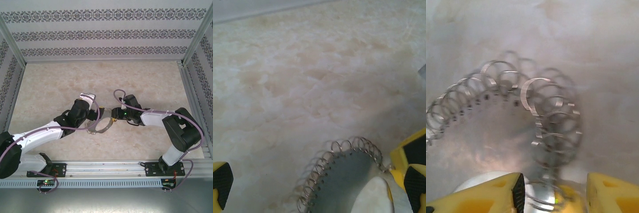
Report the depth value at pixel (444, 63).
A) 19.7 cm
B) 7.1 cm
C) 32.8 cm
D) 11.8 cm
A
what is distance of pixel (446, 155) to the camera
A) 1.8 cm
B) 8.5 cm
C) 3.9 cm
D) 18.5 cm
D
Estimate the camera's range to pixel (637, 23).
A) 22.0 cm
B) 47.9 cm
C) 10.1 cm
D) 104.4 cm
C
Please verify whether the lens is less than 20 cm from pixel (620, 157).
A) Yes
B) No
A
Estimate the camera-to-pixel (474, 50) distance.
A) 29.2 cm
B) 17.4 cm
B
